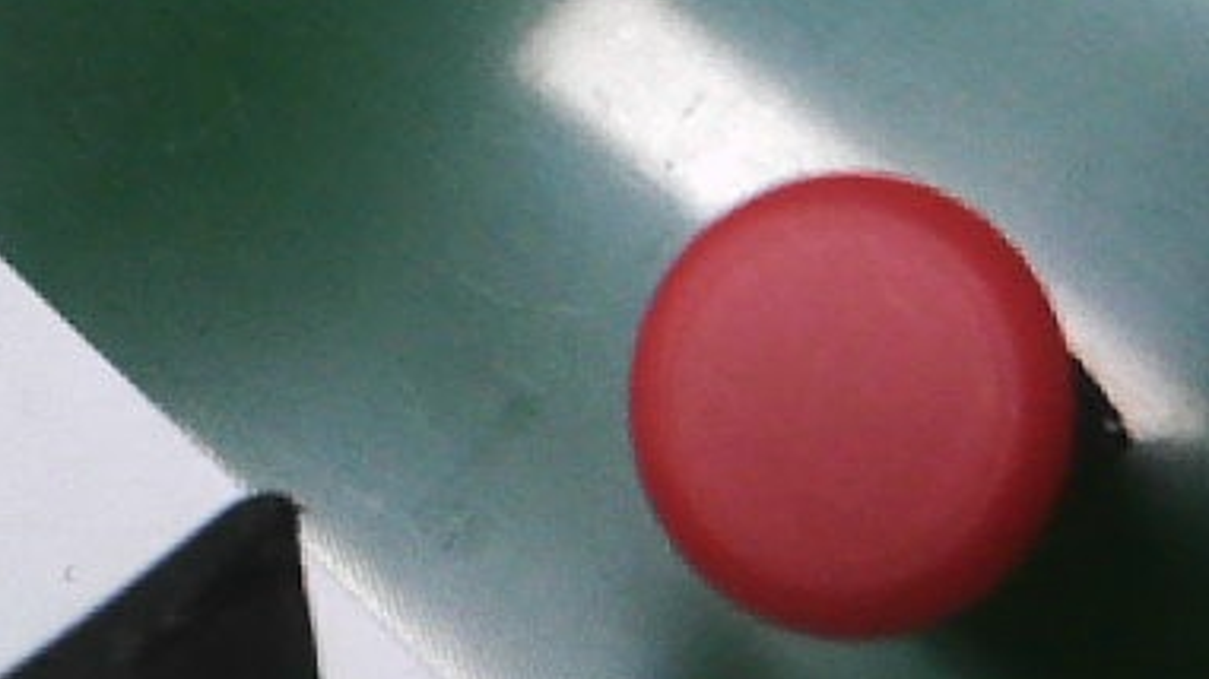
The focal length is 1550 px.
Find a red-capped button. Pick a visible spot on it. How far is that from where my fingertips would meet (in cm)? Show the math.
Where the fingertips would meet: pixel (828, 598), depth ≈ 11.7 cm
Red-capped button: pixel (855, 391), depth ≈ 11.7 cm
Forward = object depth - fingertip depth = 11.7 - 11.7 = 0.0 cm
Right of the fingertips ≈ 0.2 cm
Down from the fingertips ≈ -1.6 cm
Straight-line distance = √(forward² + right² + down²) = √(0.0² + 0.2² + (-1.6)²) = 1.6 cm
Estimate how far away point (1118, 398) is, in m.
0.191
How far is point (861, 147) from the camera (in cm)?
20.2
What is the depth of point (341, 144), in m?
0.216
